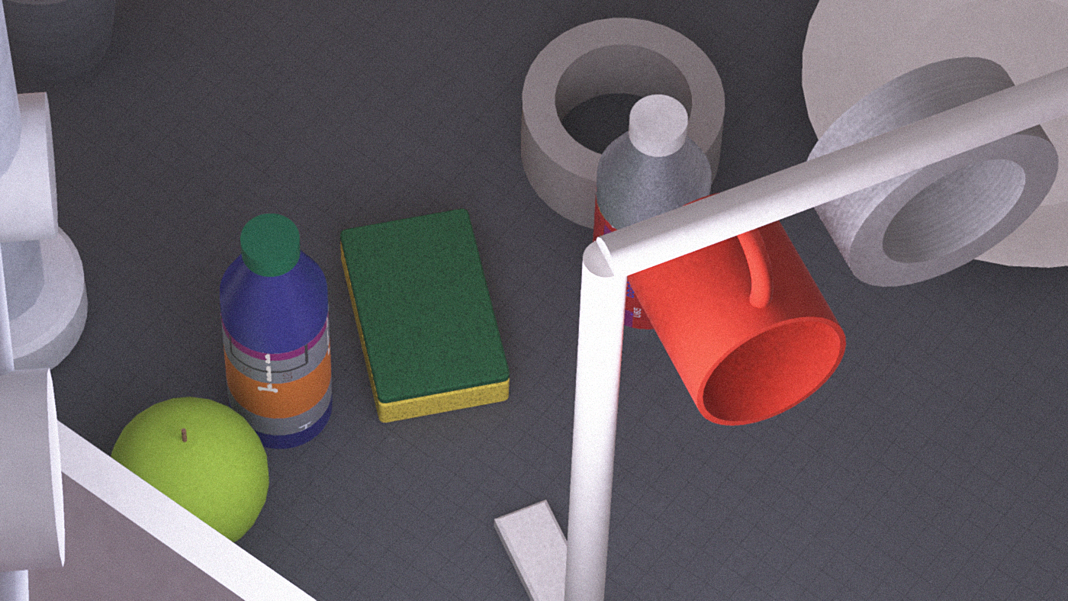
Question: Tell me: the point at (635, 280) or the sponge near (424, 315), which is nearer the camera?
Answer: point at (635, 280)

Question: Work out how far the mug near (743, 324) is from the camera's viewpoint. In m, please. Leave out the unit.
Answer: 1.89

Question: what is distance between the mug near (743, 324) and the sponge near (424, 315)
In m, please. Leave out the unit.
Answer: 0.38

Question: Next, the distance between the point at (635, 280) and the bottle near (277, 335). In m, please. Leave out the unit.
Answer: 0.26

